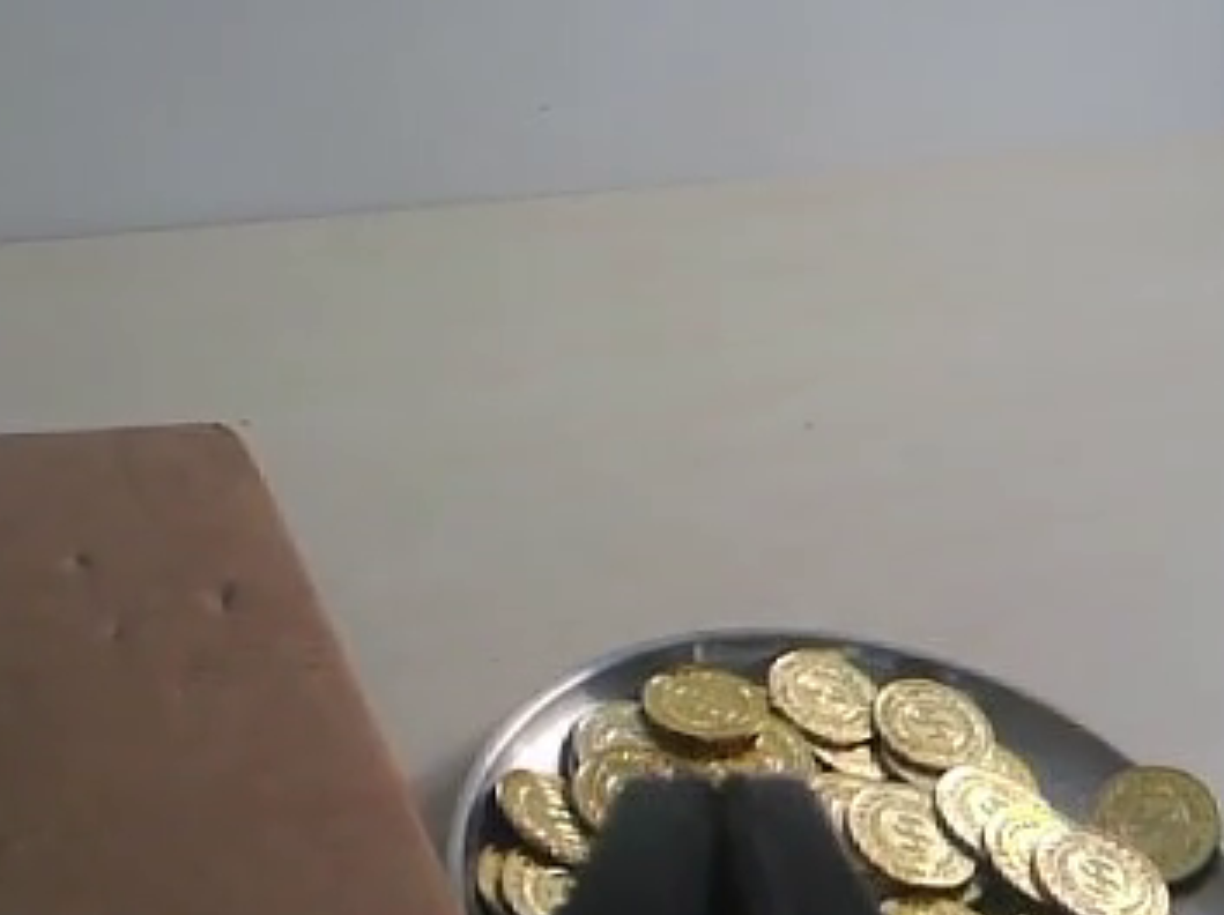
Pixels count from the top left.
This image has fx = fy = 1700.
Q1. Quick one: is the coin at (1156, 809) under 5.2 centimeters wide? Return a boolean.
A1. True

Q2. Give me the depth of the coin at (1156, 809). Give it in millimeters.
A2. Depth: 456 millimeters.

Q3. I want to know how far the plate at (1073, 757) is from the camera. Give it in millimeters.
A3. Approximately 479 millimeters.

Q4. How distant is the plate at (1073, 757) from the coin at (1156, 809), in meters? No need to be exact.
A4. Looks like 0.03 meters.

